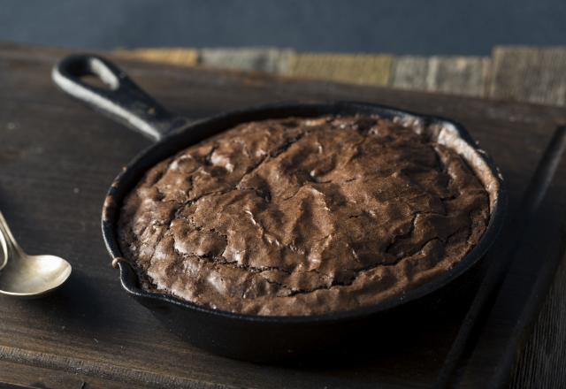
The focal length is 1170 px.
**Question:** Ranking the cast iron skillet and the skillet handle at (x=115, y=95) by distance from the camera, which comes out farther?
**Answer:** the skillet handle

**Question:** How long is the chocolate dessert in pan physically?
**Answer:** 0.165 meters

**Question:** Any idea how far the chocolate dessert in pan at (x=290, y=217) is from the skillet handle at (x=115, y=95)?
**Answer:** 0.160 meters

